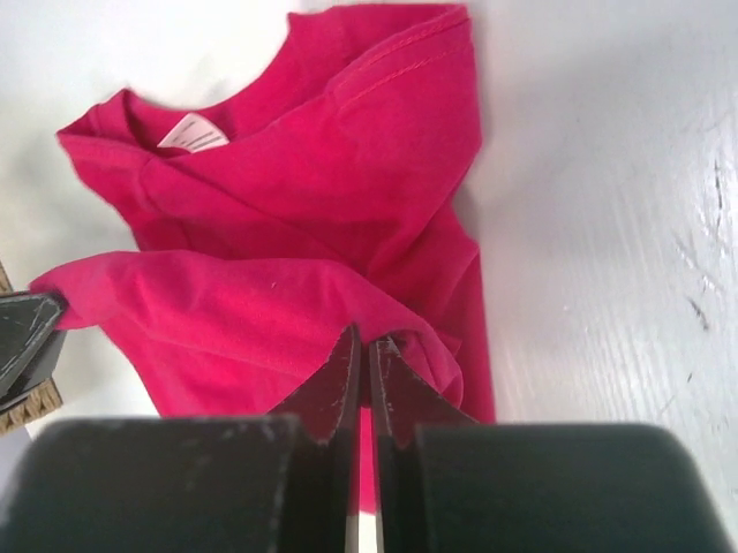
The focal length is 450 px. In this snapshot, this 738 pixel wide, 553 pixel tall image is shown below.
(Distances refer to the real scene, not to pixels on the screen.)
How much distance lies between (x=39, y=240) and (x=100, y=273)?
25.5cm

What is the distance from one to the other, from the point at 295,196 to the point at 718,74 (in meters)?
0.18

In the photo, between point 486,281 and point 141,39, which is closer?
point 486,281

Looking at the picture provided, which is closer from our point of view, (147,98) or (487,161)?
(487,161)

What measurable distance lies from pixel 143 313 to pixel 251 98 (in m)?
0.12

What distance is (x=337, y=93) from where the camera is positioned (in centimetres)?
19.8

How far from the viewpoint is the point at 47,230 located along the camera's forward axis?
0.40m

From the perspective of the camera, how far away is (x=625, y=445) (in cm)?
3.3

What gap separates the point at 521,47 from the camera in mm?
178

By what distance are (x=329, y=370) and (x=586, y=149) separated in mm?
137

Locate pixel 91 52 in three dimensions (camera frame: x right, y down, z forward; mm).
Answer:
(-190, -149, 297)

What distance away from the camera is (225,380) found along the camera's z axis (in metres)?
0.26

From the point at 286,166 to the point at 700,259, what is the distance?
18.2cm

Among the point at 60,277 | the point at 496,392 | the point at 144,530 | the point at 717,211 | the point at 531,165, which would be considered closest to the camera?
the point at 144,530

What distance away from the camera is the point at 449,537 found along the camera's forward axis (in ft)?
0.10

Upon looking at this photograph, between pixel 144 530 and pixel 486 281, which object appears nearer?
pixel 144 530

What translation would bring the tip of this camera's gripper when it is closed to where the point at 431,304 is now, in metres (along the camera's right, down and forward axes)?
(0.026, -0.005, 0.051)

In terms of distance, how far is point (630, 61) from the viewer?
0.532ft

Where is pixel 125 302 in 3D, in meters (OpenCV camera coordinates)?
(-0.124, 0.013, 0.220)

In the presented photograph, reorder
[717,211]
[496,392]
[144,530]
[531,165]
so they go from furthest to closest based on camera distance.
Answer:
1. [496,392]
2. [531,165]
3. [717,211]
4. [144,530]

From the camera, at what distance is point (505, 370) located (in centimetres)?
21.1

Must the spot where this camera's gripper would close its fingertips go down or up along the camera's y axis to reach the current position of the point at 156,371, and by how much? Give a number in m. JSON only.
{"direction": "down", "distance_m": 0.041}

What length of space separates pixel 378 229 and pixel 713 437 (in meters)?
0.16

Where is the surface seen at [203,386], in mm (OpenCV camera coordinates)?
(-102, 65, 265)

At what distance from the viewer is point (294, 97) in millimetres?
228

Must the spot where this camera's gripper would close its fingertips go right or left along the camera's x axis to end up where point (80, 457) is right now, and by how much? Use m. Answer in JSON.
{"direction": "left", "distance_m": 0.020}

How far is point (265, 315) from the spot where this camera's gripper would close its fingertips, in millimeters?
60
